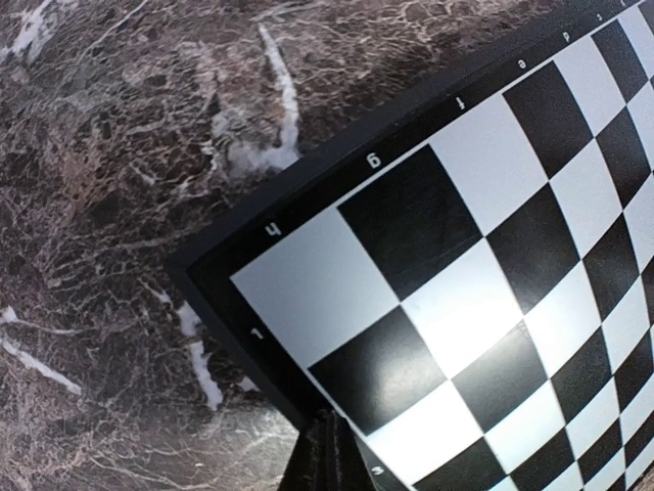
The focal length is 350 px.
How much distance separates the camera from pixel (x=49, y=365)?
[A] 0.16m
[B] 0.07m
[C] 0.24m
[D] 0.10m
D
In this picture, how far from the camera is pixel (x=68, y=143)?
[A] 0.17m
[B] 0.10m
B
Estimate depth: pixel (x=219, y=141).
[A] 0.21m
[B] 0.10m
B
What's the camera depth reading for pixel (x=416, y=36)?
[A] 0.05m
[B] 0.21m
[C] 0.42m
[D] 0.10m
D
